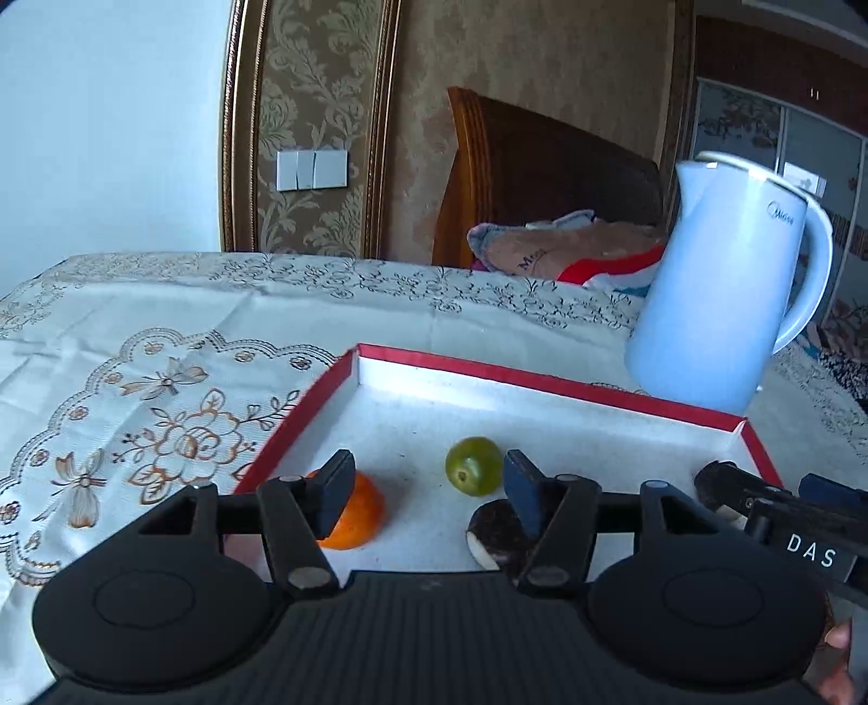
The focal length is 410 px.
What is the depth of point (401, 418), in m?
0.269
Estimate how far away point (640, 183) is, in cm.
183.3
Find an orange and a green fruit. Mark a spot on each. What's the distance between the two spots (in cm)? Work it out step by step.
Orange: at (363, 517), depth ≈ 17.2 cm
Green fruit: at (474, 461), depth ≈ 20.8 cm
Difference in the image plane ≈ 5.7 cm
Depth difference = 20.8 - 17.2 = 3.6 cm
Straight-line distance = √(difference in the image plane² + depth difference²) = √(5.7² + 3.6²) = 6.7 cm
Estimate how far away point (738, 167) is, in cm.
22.6
